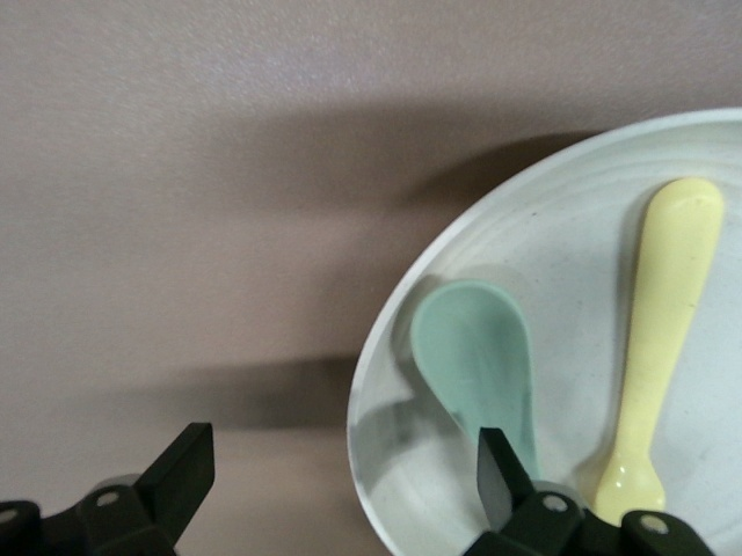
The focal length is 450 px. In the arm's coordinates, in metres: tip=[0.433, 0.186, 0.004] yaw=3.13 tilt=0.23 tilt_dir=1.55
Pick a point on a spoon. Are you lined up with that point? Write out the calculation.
Spoon: pixel (467, 333)
Spot straight below the gripper: (346, 452)
Error right in the picture ≈ 0.042 m
Error up in the picture ≈ 0.047 m
Picture right, in the arm's axes = (cos(yaw), sin(yaw)) = (cos(3.13), sin(3.13)) = (-1.000, 0.012)
Picture up, in the arm's axes = (-sin(yaw), cos(yaw)) = (-0.012, -1.000)
Move = error right * picture right + error up * picture up = 0.042 * (-1.000, 0.012) + 0.047 * (-0.012, -1.000) = (-0.043, -0.046) m
Goal = tip + move = (0.433, 0.186) + (-0.043, -0.046) = (0.390, 0.140) m
Length of the move = sqrt((-0.043)^2 + (-0.046)^2) = 0.063 m
Lined up (within 0.02 m)? 0.063 >= 0.02, so no
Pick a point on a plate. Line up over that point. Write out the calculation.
Plate: pixel (552, 236)
Spot straight below the gripper: (346, 452)
Error right in the picture ≈ 0.068 m
Error up in the picture ≈ 0.079 m
Picture right, in the arm's axes = (cos(yaw), sin(yaw)) = (cos(3.13), sin(3.13)) = (-1.000, 0.012)
Picture up, in the arm's axes = (-sin(yaw), cos(yaw)) = (-0.012, -1.000)
Move = error right * picture right + error up * picture up = 0.068 * (-1.000, 0.012) + 0.079 * (-0.012, -1.000) = (-0.069, -0.078) m
Goal = tip + move = (0.433, 0.186) + (-0.069, -0.078) = (0.364, 0.108) m
Length of the move = sqrt((-0.069)^2 + (-0.078)^2) = 0.104 m
Already lined up (within 0.02 m)? 0.104 >= 0.02, so no
